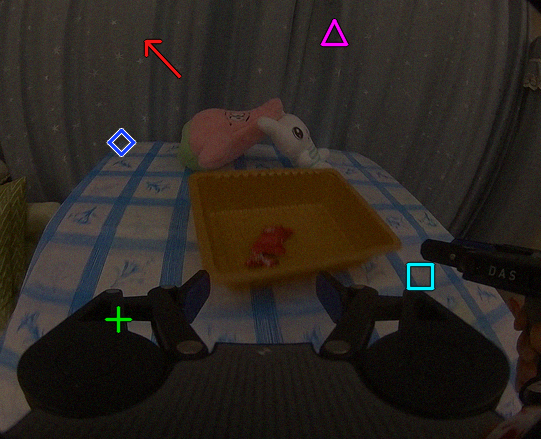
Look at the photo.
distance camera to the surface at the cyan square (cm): 35.5
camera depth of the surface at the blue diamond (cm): 65.4
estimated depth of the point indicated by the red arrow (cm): 52.3
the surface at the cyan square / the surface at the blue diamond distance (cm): 81.9
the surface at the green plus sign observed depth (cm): 6.9
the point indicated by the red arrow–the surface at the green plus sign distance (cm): 74.1
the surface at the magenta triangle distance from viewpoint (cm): 56.8
